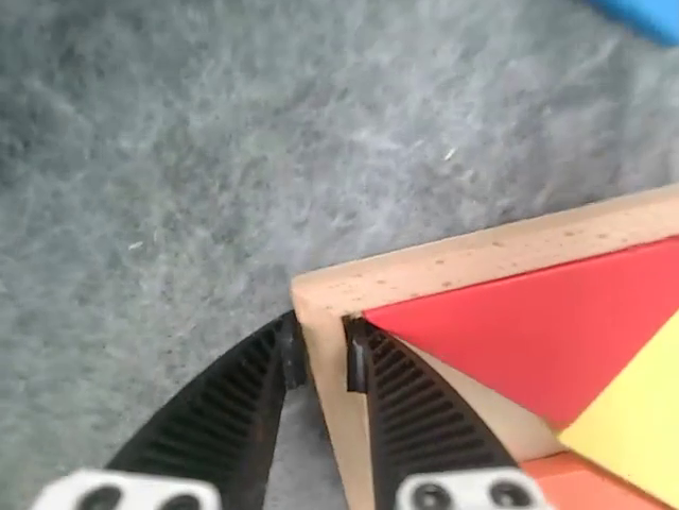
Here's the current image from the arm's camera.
What depth would a depth sensor at the camera report for the red triangle at pixel (508, 330)?
A. 7.8 centimetres
B. 12.7 centimetres
Answer: B.
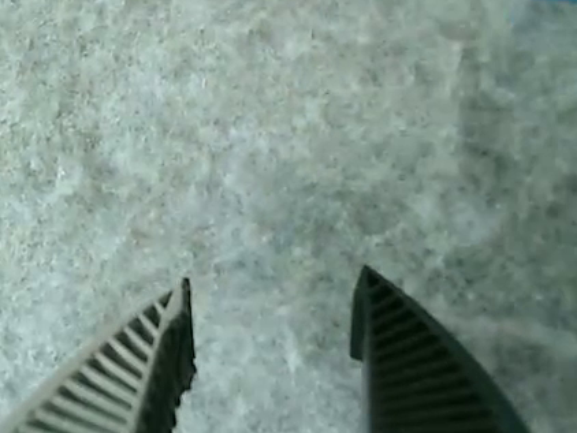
What depth would a depth sensor at the camera report for the spot at (14, 202)?
A. 39.8 centimetres
B. 18.4 centimetres
Answer: B.
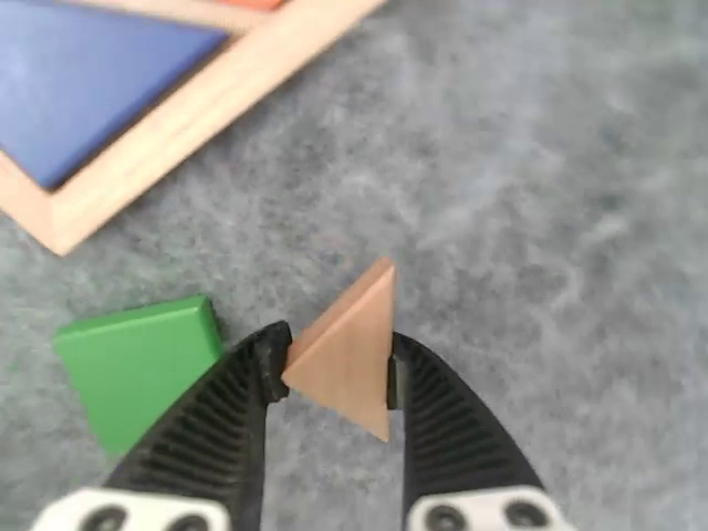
What depth would a depth sensor at the camera report for the green square at pixel (138, 360)?
A. 12.4 centimetres
B. 18.6 centimetres
C. 8.3 centimetres
D. 5.5 centimetres
Answer: A.
